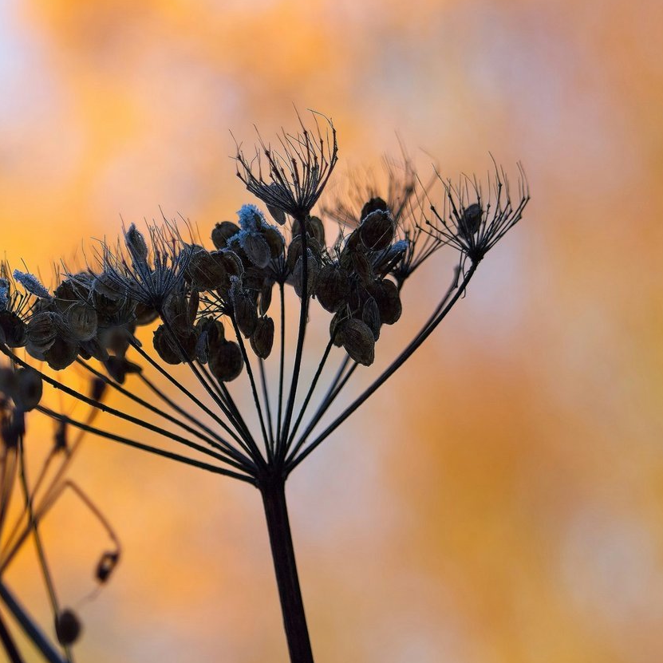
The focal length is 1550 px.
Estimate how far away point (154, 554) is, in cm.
47.9
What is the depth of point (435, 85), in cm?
46.7
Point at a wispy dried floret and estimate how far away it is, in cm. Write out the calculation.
Location: (238, 309)
Edges: (14, 361), (515, 222)
Apparent size = √((515 − 14)² + (361 − 222)²) = 520 px
Actual size ≈ 8.2 cm
Depth = focal length × actual size ÷ apparent size = 1550 × 8.2 ÷ 520 = 24.4 cm
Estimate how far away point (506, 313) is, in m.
0.454
